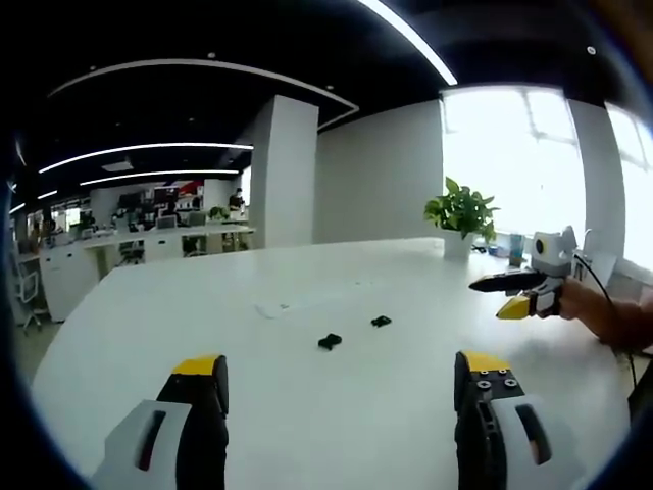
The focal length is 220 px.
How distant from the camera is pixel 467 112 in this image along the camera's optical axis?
1813 mm

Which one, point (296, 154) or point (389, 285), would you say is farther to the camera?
point (296, 154)

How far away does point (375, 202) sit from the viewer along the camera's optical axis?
2.909m

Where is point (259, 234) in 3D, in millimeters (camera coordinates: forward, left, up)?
(2633, 985, 289)

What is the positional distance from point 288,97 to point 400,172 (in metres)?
1.836

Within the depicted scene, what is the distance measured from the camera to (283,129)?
2.336 m

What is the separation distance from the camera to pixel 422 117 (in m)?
2.199

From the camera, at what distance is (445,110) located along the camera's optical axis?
2031 mm

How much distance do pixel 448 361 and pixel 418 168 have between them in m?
2.623

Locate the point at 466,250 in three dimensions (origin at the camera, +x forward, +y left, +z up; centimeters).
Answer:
(86.2, -59.3, 2.9)

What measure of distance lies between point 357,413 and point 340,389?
0.036m

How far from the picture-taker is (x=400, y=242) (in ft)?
4.358

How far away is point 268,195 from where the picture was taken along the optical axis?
8.036 feet

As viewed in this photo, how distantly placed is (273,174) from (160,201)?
3078 millimetres

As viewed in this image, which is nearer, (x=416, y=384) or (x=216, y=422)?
(x=216, y=422)

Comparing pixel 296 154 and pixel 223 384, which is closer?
pixel 223 384

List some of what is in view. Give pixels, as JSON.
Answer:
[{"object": "white table", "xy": [153, 348]}]

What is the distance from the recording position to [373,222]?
9.742ft
